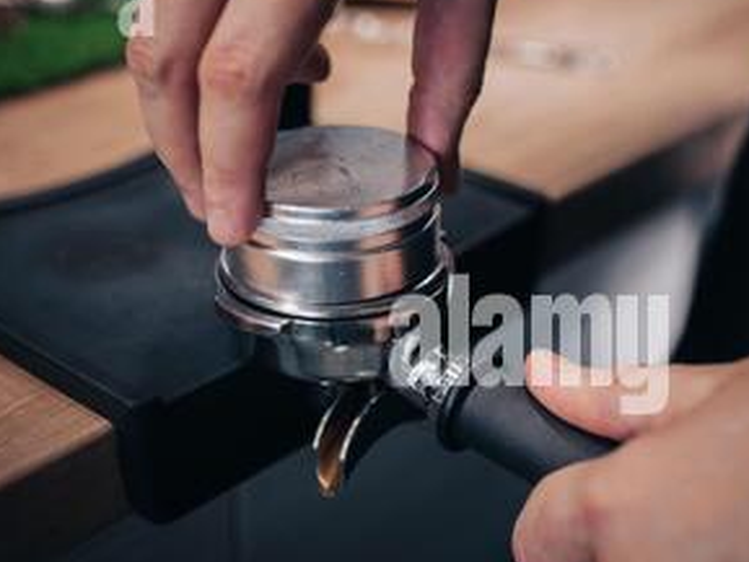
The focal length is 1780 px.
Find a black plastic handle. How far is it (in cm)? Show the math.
Pixel: (517, 431)
Edge pixels: (447, 410), (605, 454)
Span in the image = √((605 − 447)² + (454 − 410)²) = 164 px
Real span ≈ 4.2 cm
Distance from the camera = focal length × real span ÷ span in the image = 1780 × 4.2 ÷ 164 = 45.6 cm
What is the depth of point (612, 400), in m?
0.452
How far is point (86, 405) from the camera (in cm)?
47.2
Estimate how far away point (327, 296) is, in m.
0.462
